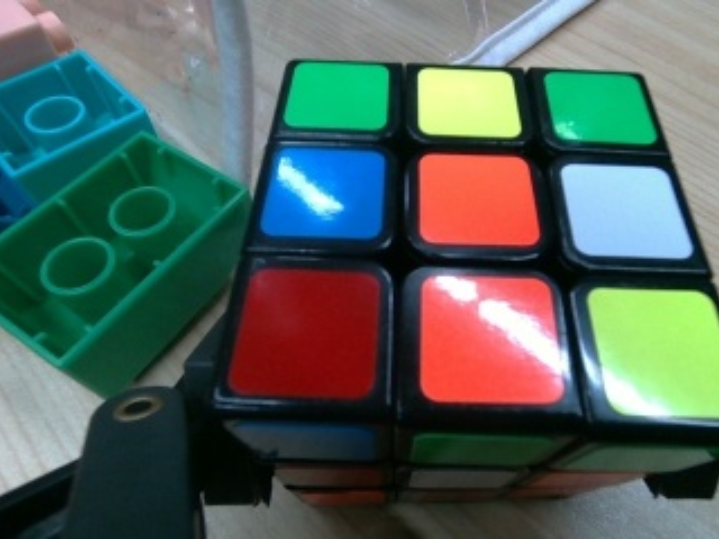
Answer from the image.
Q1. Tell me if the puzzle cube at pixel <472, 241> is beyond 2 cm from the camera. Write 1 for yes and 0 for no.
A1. 1

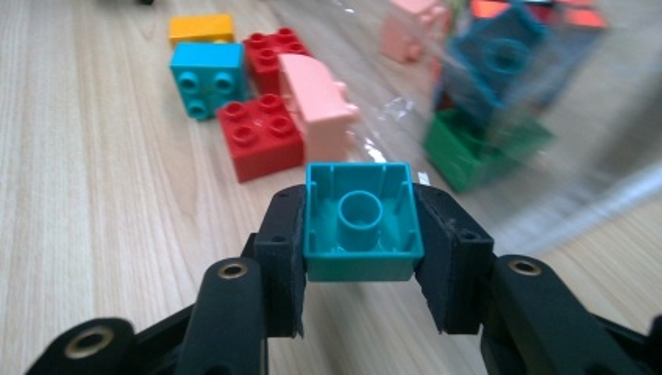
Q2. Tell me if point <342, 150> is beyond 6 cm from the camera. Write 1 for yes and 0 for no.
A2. 1

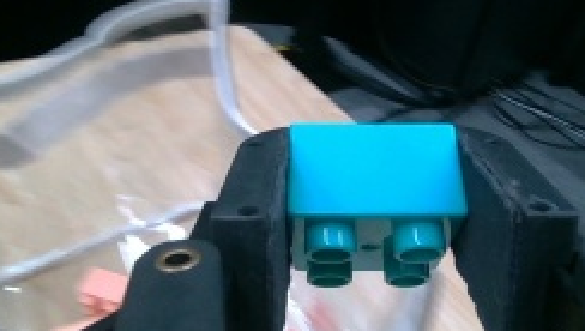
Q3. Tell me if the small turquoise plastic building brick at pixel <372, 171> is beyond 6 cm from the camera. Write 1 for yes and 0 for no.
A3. 1

